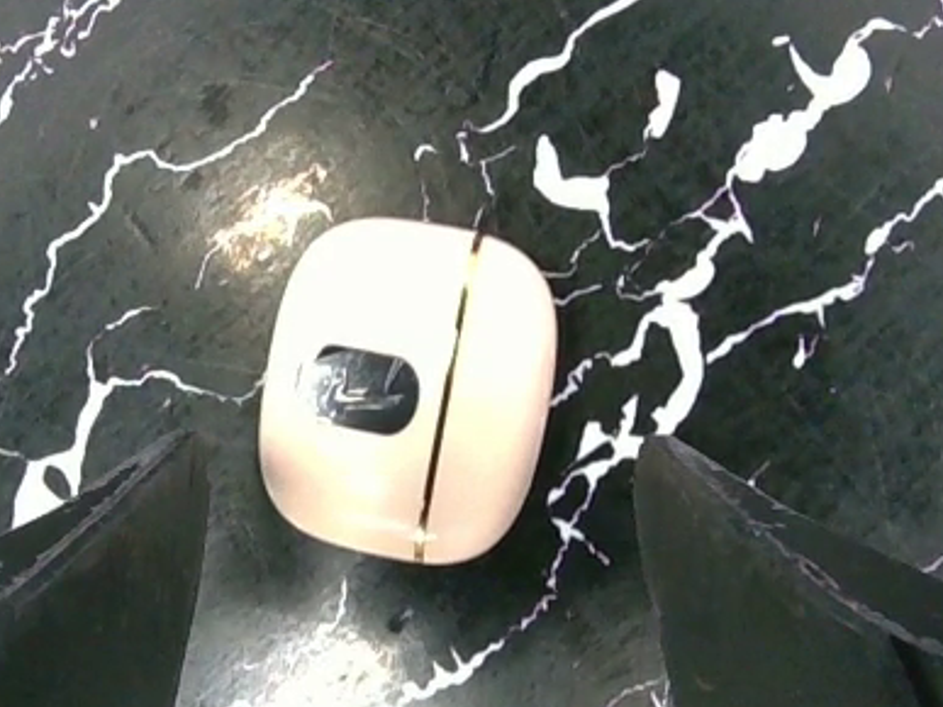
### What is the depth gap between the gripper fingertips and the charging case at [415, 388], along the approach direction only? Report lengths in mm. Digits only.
6

